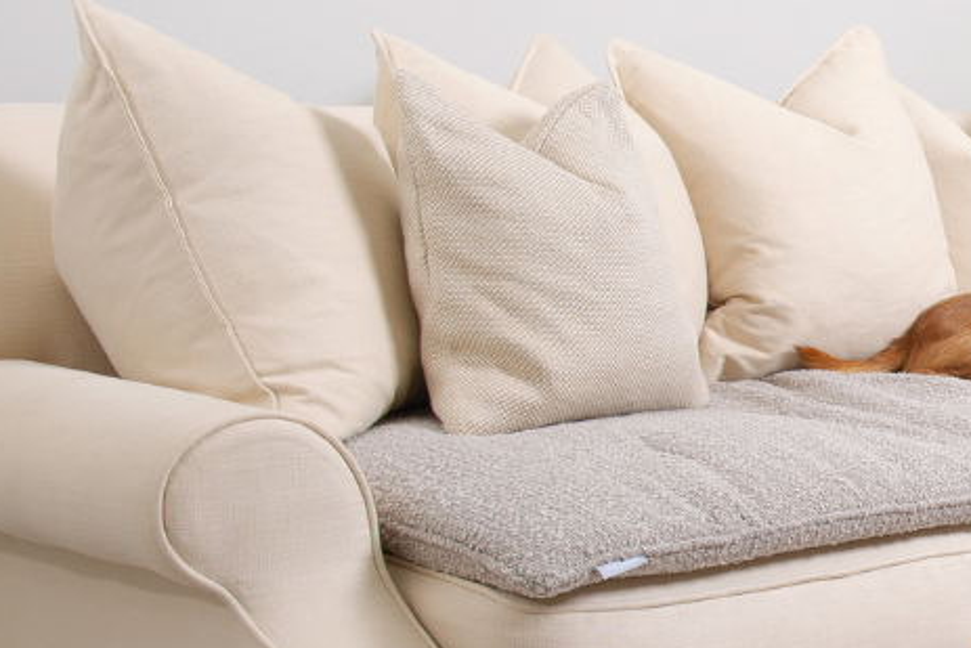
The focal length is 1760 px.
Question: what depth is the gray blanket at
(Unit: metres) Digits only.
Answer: 2.07

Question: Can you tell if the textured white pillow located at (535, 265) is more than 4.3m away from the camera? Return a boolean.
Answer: False

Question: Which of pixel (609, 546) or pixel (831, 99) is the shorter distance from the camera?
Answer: pixel (609, 546)

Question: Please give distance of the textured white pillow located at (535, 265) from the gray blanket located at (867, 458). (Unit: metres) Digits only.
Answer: 0.52

